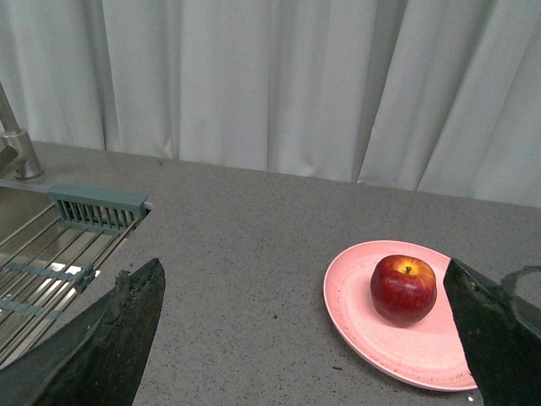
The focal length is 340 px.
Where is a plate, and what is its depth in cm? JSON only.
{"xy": [421, 354], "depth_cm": 39.1}
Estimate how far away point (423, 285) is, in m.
0.384
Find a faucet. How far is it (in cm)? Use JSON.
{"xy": [18, 154], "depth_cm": 66.6}
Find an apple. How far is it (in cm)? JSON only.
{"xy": [402, 282], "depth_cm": 38.8}
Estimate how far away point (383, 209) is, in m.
0.657
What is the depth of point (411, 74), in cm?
58.5
